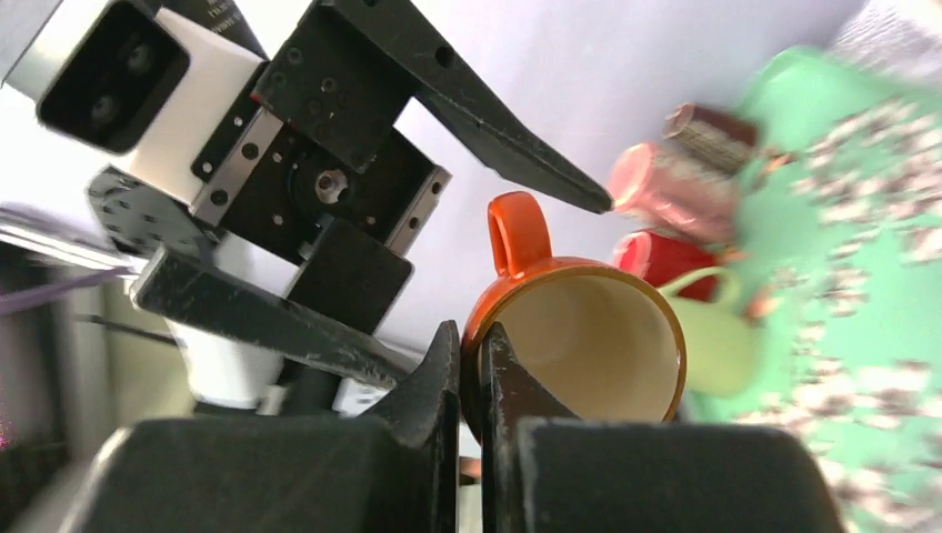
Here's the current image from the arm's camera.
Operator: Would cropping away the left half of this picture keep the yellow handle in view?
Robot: Yes
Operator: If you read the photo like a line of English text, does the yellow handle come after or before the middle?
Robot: After
